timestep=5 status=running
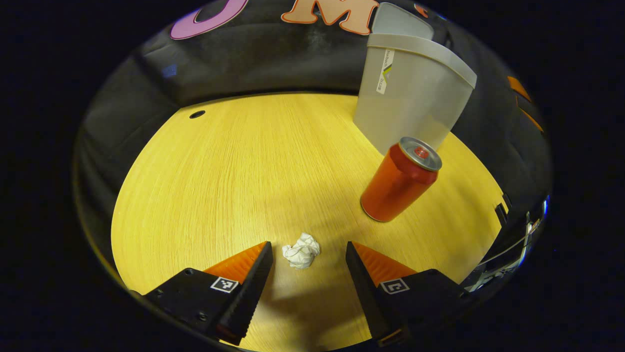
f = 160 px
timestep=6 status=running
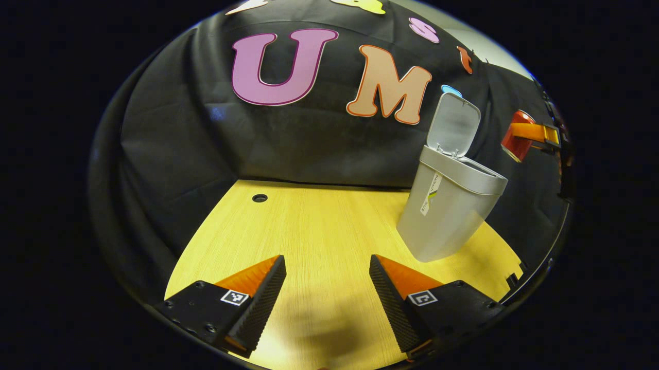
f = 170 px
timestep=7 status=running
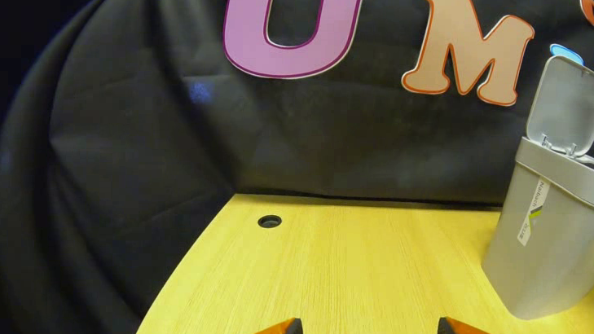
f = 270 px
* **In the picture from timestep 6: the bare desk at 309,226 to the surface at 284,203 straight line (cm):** 14
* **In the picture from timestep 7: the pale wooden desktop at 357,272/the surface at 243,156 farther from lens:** surface at 243,156
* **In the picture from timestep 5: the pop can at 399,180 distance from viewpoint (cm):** 13
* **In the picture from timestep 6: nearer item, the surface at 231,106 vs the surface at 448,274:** surface at 448,274
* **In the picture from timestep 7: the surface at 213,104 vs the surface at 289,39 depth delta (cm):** 8
